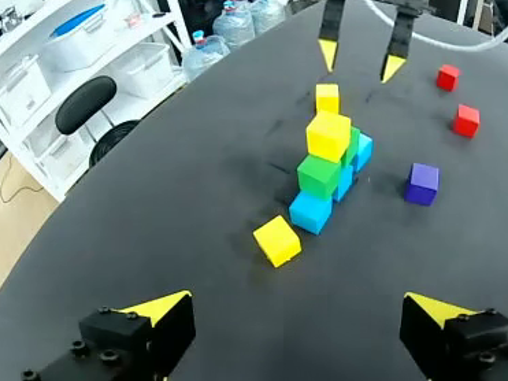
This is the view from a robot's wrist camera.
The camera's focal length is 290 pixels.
Operator: I need to know whether the yellow cube located at [278, 240] is narrow enough for fingers that open to 3.1 in. Is it?
Robot: Yes
Operator: Which horizontal direction in the frame leads the green cube located at [318, 174] to the purple cube located at [422, 188]?
Robot: right
Operator: Is the width of the blue cube located at [308, 211] larger than 3 in?
Robot: No
Operator: Where is the yellow cube located at [278, 240] vertically in the frame compared to the green cube located at [318, 174], up or down?
Robot: down
Operator: Considering the location of the yellow cube located at [278, 240], what displacement along the camera's left/right, up/down and forward/back would the blue cube located at [308, 211] need to reach it? (Unit: inches)
Robot: 1.1 left / 1.0 down / 0.5 back
